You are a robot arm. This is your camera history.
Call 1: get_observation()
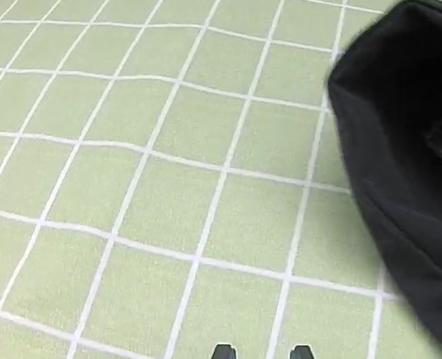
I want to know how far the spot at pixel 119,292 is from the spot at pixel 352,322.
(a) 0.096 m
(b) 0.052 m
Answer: a
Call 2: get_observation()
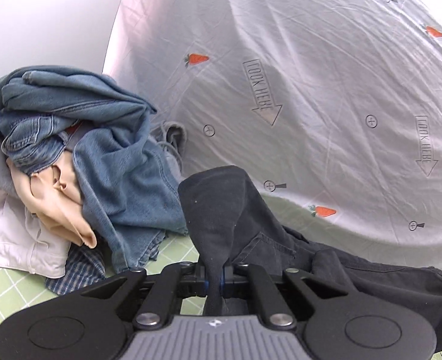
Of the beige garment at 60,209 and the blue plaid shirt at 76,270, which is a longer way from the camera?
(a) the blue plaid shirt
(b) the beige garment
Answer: a
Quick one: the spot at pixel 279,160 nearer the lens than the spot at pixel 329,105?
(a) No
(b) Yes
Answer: a
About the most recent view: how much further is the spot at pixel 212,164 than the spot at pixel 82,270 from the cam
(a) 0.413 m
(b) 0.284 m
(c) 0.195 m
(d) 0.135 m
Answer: b
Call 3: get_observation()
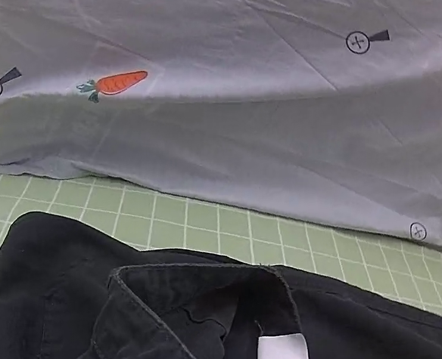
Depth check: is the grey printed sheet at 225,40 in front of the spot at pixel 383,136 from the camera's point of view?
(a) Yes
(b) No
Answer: a
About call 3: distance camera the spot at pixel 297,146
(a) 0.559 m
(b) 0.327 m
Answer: a
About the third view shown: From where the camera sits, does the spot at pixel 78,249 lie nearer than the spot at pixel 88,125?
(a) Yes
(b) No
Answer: a
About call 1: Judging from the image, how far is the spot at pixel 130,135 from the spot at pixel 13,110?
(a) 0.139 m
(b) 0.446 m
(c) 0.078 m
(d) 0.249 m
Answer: c
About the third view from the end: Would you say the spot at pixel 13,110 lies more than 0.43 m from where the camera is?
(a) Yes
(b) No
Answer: b
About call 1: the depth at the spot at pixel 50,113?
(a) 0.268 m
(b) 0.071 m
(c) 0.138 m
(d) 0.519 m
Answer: a
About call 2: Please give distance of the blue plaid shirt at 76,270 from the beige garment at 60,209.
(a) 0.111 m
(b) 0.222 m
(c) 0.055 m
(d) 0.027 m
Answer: a
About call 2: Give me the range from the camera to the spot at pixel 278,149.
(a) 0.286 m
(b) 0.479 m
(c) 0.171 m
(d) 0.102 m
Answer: b
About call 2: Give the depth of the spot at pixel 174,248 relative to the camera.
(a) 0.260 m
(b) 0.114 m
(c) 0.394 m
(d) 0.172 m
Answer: c
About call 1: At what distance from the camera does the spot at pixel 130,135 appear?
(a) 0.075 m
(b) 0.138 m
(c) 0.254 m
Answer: c
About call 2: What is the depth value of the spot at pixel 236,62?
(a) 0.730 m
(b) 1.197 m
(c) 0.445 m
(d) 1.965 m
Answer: c
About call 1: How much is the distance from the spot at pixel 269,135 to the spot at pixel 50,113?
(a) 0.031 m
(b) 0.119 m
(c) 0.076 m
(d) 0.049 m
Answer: b
